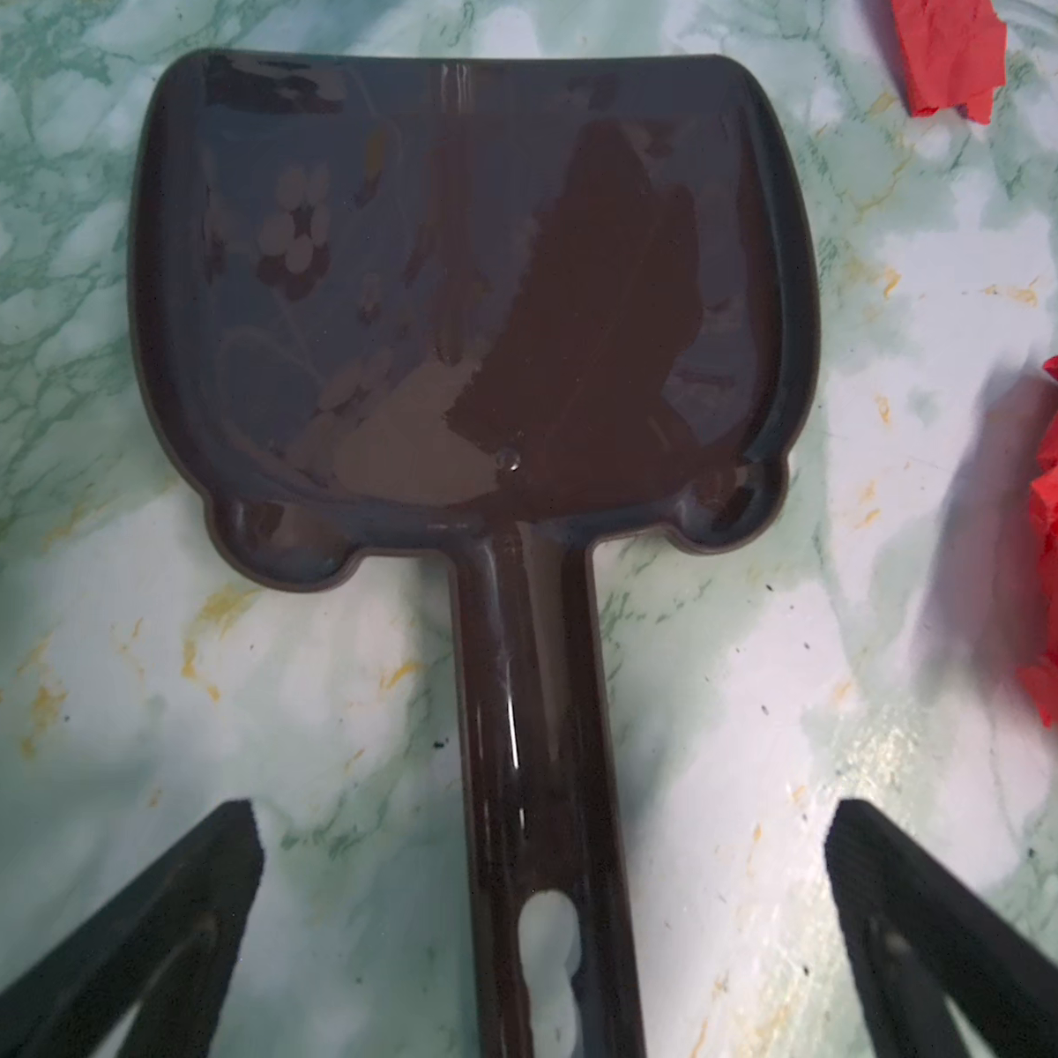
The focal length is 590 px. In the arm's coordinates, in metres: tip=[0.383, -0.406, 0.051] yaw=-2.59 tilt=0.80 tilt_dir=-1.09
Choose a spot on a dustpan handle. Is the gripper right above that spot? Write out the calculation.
Dustpan handle: at (528, 686)
Going straight down, the gripper lands at: (522, 802)
Offset right in the picture ≈ 0.001 m
Offset up in the picture ≈ 0.022 m
Picture right, in the arm's axes = (cos(yaw), sin(yaw)) = (cos(-2.59), sin(-2.59)) = (-0.852, -0.524)
Picture up, in the arm's axes = (-sin(yaw), cos(yaw)) = (0.524, -0.852)
Move = offset right · picture right + offset up · picture up = 0.001 · (-0.852, -0.524) + 0.022 · (0.524, -0.852) = (0.011, -0.019) m
New position = tip + move = (0.383, -0.406) + (0.011, -0.019) = (0.394, -0.425) m
Length of the move = √(0.011² + (-0.019)²) = 0.022 m
Lined up (within 0.02 m)? 0.022 ≥ 0.02, so no
